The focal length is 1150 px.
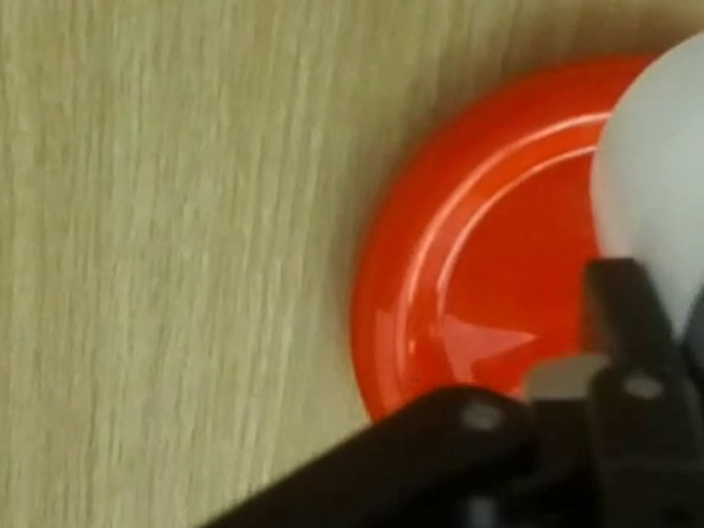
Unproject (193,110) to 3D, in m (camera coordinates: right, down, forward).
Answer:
(-0.038, -0.037, 0.278)

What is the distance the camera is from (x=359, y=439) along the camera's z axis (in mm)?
118

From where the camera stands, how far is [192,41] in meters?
0.27

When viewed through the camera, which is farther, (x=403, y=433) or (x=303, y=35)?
(x=303, y=35)

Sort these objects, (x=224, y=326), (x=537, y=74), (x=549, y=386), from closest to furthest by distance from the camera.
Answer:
(x=549, y=386)
(x=537, y=74)
(x=224, y=326)

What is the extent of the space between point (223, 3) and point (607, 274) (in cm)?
14.1

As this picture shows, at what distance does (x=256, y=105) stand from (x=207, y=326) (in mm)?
60

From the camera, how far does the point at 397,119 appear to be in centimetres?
27.8

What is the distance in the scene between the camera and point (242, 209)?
28.8cm

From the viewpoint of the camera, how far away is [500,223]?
281 millimetres

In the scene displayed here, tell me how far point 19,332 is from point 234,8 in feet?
0.33

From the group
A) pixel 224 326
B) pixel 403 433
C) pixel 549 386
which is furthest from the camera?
pixel 224 326

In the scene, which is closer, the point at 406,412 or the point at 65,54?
the point at 406,412

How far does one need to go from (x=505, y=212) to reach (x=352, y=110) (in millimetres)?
45

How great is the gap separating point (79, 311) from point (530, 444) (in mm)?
199

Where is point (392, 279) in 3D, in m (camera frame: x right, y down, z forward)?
(0.010, 0.004, 0.282)

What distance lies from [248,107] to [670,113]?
0.416ft

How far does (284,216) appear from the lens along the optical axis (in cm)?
28.8

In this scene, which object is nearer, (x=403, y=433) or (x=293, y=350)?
(x=403, y=433)

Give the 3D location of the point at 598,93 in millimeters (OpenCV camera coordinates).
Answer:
(58, -40, 264)

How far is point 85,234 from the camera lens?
0.956 feet

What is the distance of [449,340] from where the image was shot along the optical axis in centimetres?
29.3

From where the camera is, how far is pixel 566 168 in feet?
0.90
